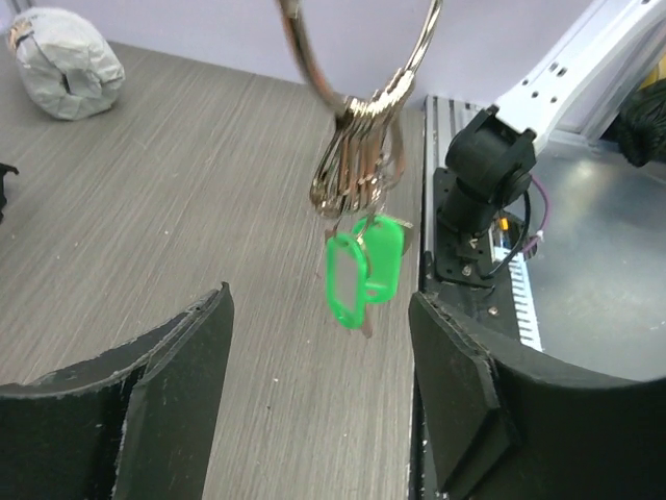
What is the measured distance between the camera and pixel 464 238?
500mm

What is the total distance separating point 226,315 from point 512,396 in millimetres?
94

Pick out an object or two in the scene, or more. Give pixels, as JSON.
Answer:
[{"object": "keyring", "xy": [309, 66]}]

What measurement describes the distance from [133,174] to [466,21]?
53.2cm

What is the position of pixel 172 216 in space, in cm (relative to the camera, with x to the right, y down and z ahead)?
(-18.7, -4.2, 47.2)

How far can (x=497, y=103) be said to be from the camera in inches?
16.24

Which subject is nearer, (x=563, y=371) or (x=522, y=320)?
(x=563, y=371)

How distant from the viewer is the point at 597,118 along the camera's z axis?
2.234ft

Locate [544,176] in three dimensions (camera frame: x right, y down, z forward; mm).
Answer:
(325, -117, 626)

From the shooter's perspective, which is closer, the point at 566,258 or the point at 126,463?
the point at 126,463

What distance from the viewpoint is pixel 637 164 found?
62.6 cm

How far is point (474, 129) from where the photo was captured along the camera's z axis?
0.42 meters

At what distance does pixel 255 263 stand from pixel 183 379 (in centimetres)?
35.8

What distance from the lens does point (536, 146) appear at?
40.7 cm

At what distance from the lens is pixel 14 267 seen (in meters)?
0.40

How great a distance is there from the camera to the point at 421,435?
0.36m

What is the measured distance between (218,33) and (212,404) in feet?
2.33

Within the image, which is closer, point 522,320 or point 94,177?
point 522,320
